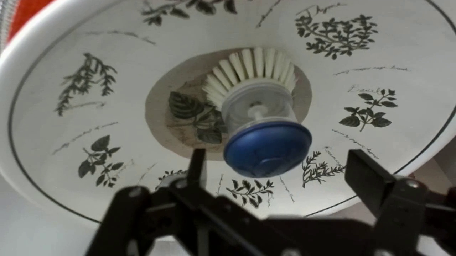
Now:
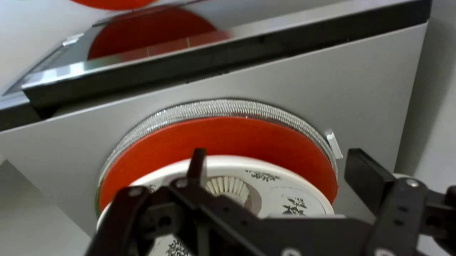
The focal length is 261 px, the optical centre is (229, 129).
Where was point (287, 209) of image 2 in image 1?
[351, 114]
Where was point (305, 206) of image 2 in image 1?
[394, 105]
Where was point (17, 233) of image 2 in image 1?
out of view
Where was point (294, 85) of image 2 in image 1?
out of view
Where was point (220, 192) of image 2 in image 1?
[247, 80]
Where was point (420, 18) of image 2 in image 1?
out of view
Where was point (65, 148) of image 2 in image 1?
out of view
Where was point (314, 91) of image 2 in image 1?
out of view
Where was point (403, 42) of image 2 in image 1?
out of view
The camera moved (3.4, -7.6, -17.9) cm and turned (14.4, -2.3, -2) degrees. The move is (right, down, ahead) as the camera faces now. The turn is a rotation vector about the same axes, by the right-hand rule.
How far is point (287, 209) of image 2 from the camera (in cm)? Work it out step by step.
Same point in image 1: (351, 114)
Lens distortion: small
With the camera's turn undone = (351, 114) rotated by (-14.4, 2.3, 2) degrees = (366, 185)
Shift in x = 366 − 287 = 79 px
Pixels from centre = 366 − 229 = 137 px
Depth = (focal length × move right − pixels from centre × move ahead) ÷ shift = (261 × 3.4 − 137 × (-17.9)) ÷ 79 = (887.4 − (-2452.3)) ÷ 79 = 3339.7 ÷ 79 = 42.3 cm
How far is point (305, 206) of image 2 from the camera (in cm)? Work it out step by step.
Same point in image 1: (394, 105)
Lens distortion: small
With the camera's turn undone = (394, 105) rotated by (-14.4, 2.3, 2) degrees = (411, 178)
Shift in x = 411 − 305 = 106 px
Pixels from centre = 411 − 229 = 182 px
Depth = (focal length × move right − pixels from centre × move ahead) ÷ shift = (261 × 3.4 − 182 × (-17.9)) ÷ 106 = (887.4 − (-3257.8)) ÷ 106 = 4145.2 ÷ 106 = 39.1 cm
